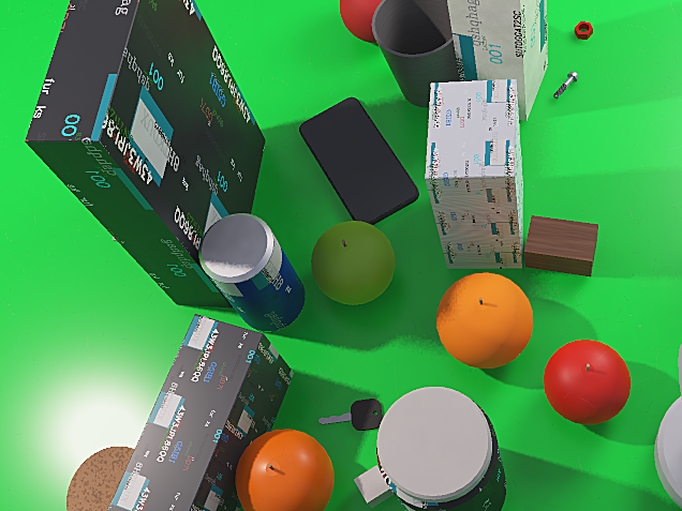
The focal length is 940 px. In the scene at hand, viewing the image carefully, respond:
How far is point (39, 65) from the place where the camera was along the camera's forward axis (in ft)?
3.601

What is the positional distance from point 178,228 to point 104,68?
0.158m

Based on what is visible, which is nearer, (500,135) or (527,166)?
(500,135)

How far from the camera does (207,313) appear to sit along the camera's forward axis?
0.911 meters

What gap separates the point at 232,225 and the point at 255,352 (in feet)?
0.371

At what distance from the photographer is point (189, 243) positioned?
0.801 meters

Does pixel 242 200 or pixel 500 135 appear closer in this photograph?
pixel 500 135

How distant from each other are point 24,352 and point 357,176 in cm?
37.4

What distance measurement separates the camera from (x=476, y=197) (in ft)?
2.464

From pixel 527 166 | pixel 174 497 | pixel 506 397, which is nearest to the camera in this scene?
pixel 174 497

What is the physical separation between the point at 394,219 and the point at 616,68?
0.885 ft

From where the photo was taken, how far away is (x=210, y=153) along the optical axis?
0.840 metres

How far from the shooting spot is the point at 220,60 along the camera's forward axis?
0.854 metres

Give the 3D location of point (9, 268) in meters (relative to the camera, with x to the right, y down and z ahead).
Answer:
(-0.346, 0.013, 0.982)

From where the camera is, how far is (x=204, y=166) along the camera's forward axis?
0.826 metres

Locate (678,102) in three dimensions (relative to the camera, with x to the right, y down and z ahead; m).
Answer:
(0.325, -0.148, 0.906)

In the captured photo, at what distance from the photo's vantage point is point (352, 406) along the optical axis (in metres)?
0.838

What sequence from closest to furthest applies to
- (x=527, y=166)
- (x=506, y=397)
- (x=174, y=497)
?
1. (x=174, y=497)
2. (x=506, y=397)
3. (x=527, y=166)

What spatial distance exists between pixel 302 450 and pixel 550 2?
541 mm

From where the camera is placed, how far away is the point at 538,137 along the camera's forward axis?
92.1cm

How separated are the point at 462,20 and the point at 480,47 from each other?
1.43 inches

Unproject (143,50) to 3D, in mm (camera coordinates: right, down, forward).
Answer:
(-148, -153, 703)

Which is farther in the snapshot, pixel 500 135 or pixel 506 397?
pixel 506 397
